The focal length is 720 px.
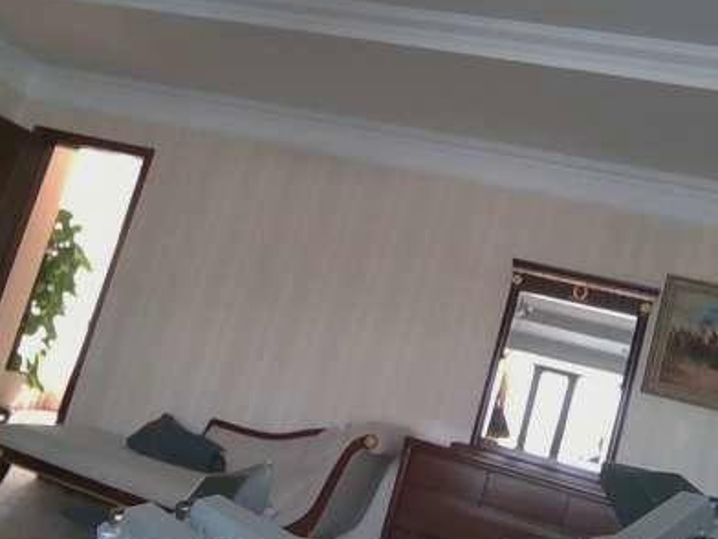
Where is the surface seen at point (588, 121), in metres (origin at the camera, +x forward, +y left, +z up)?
(3.176, -1.011, 0.649)

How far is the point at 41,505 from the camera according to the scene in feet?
11.441

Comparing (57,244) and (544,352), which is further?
(57,244)

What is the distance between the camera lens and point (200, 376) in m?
3.910

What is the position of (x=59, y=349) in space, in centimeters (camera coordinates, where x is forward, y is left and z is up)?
(512.2, 208.7, -56.0)

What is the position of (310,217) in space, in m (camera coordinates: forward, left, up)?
(3.966, 0.263, 0.280)

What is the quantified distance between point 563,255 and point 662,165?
622 millimetres

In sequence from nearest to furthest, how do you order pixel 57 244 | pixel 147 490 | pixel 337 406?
pixel 147 490 < pixel 337 406 < pixel 57 244

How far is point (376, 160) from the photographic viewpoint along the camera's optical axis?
12.927 feet

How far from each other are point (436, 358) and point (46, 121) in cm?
279.2

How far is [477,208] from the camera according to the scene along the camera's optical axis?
3.731 meters

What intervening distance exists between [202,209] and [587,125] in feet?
6.982

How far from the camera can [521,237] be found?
3635mm

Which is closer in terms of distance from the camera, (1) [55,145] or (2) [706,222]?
(2) [706,222]

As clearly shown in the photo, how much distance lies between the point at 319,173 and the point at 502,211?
1025 mm

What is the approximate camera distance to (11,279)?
4508 mm

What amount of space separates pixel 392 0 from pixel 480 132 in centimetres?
93.5

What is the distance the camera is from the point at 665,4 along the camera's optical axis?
96.96 inches

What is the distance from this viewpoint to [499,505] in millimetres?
2956

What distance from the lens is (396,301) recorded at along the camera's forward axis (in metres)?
3.730

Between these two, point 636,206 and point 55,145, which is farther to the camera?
point 55,145

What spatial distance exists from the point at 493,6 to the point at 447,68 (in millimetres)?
374

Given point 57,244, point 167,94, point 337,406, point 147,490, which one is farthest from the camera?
point 57,244
